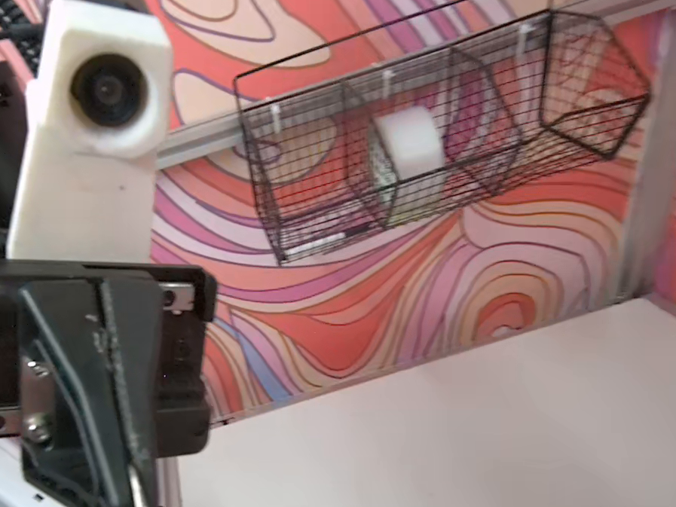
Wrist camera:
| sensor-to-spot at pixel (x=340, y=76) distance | 634 millimeters. |
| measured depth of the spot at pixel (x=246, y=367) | 766 millimeters. |
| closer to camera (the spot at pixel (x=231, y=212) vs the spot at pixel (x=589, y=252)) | The spot at pixel (x=231, y=212). |
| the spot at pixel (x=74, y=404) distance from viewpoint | 117 millimeters. |
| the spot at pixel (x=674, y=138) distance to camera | 818 millimeters. |
